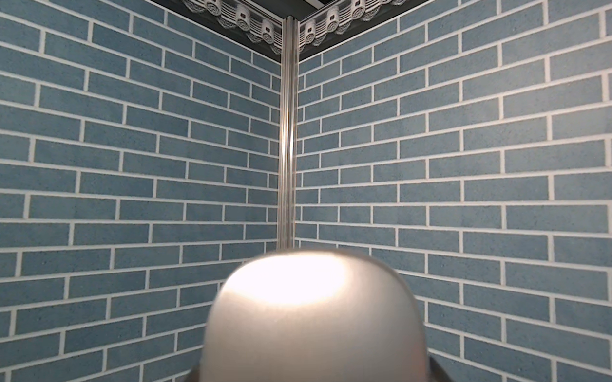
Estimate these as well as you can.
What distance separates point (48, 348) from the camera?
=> 51.7 centimeters.
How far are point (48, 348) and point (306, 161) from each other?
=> 60.5 centimeters.
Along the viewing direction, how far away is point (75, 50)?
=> 54.5 centimeters.
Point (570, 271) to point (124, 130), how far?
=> 74.9 centimeters.
